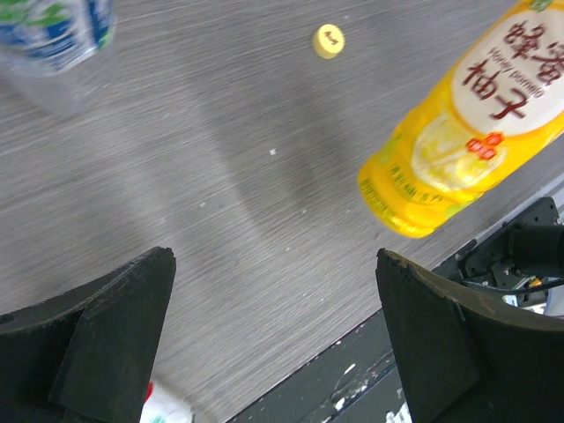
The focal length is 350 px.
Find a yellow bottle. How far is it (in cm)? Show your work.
Position in the image: (458, 132)
Edge pixels: (441, 80), (524, 162)
Size in the image = sqrt((524 - 441)^2 + (162 - 80)^2) = 117 px
True size ≈ 6.2 cm
Distance from the camera = focal length * true size / size in the image = 350 * 6.2 / 117 = 18.5 cm
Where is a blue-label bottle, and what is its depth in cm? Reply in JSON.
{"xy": [53, 35], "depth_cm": 15.2}
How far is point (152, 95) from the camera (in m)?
0.278
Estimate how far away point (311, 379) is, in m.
0.321
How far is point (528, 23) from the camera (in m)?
0.153
